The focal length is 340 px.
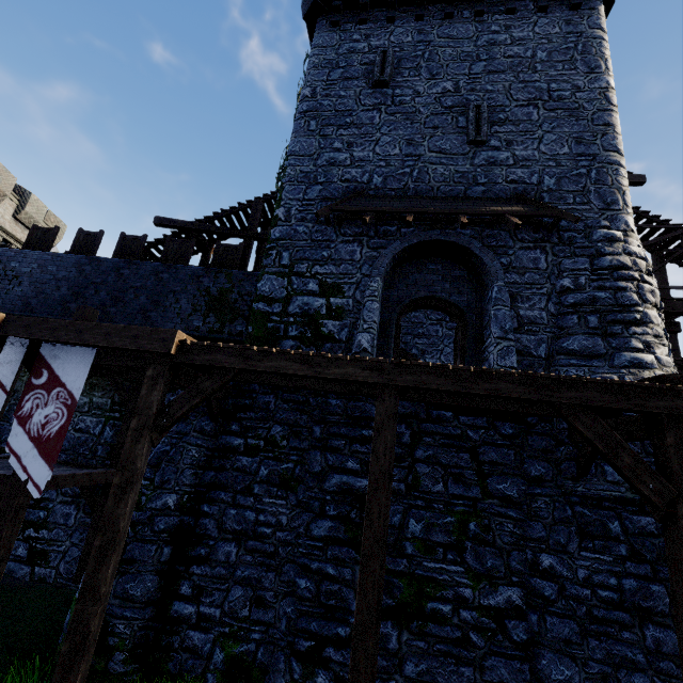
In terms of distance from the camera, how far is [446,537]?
6.51 meters

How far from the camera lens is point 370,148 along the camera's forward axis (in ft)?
34.6

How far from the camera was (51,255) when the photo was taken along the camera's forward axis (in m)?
12.7

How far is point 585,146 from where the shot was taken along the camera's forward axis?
9547mm

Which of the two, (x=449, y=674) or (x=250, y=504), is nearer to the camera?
(x=449, y=674)

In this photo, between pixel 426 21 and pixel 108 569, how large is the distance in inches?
685

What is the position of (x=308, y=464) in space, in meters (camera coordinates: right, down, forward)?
(-0.70, 2.67, 7.39)

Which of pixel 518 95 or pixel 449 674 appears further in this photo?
pixel 518 95

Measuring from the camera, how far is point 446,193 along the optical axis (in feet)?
31.8

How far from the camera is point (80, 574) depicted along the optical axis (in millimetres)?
9414

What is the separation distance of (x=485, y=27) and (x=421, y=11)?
2.33 metres

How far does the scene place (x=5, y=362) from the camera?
251 inches

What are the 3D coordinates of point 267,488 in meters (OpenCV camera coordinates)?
(-1.57, 3.10, 7.21)

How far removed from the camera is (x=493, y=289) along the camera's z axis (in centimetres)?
855

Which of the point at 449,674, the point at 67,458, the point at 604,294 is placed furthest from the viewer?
the point at 67,458

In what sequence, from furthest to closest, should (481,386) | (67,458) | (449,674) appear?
1. (67,458)
2. (449,674)
3. (481,386)

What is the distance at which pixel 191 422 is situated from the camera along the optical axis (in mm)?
7707

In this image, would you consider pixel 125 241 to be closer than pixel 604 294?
No

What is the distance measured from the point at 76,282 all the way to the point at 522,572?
15.6m

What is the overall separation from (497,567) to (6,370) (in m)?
9.75

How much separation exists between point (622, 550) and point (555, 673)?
2.32m

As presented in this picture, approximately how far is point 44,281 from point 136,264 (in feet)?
11.1

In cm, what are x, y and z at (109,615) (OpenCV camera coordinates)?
(-412, 486, 606)
